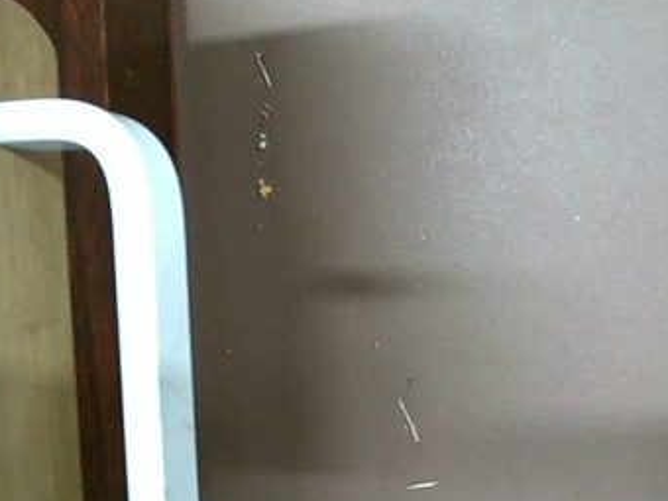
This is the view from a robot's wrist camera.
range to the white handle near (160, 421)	13.6cm
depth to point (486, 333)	26.7cm
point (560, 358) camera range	25.7cm
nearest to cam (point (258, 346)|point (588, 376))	Point (588, 376)
